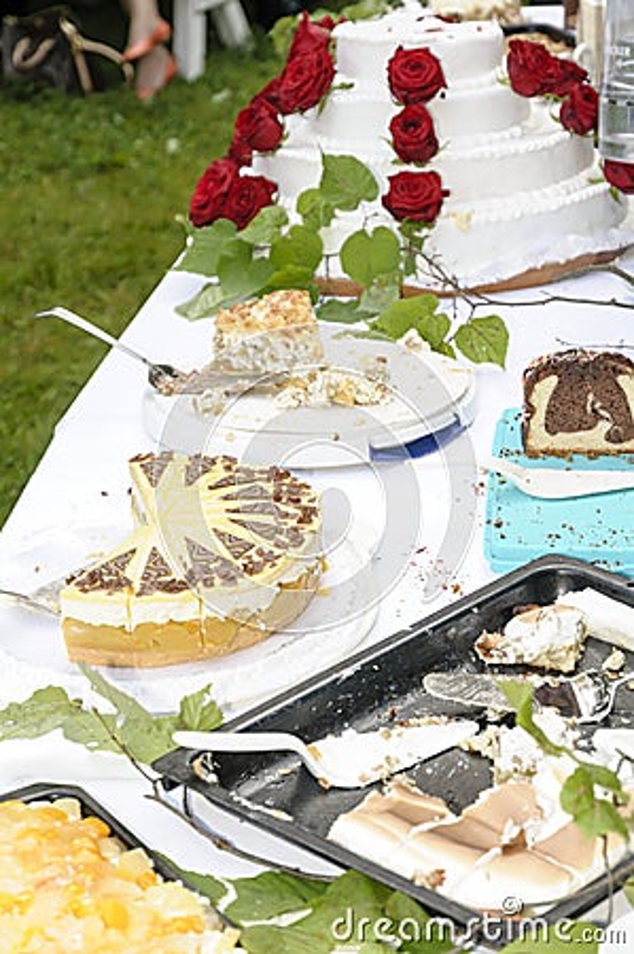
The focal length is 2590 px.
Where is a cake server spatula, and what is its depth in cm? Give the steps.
Pixel: (344, 749)
Opposite edges: (177, 743), (476, 732)
Size in pixels = sqrt((476 - 177)^2 + (743 - 732)^2) = 299 px
Actual size ≈ 21.9 cm
Distance from the camera = focal length * actual size / size in pixels = 2590 * 21.9 / 299 = 189.7 cm
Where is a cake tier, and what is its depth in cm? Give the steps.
Pixel: (454, 162)
Opposite edges: (255, 166), (590, 157)
Size in pixels = sqrt((590 - 255)^2 + (166 - 157)^2) = 335 px
Actual size ≈ 38.6 cm
Distance from the camera = focal length * actual size / size in pixels = 2590 * 38.6 / 335 = 298.4 cm
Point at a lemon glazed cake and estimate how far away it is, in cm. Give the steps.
Pixel: (198, 564)
Opposite edges: (66, 645), (314, 492)
Size in pixels = sqrt((314 - 66)^2 + (645 - 492)^2) = 291 px
Actual size ≈ 23.4 cm
Distance from the camera = focal length * actual size / size in pixels = 2590 * 23.4 / 291 = 208.3 cm
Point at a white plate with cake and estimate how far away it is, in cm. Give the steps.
Pixel: (310, 393)
Opposite edges: (145, 393), (471, 389)
Size in pixels = sqrt((471 - 145)^2 + (393 - 389)^2) = 326 px
Actual size ≈ 32.4 cm
Distance from the camera = focal length * actual size / size in pixels = 2590 * 32.4 / 326 = 257.4 cm
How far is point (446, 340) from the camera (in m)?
2.74
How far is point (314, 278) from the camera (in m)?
2.98
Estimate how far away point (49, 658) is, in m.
2.06
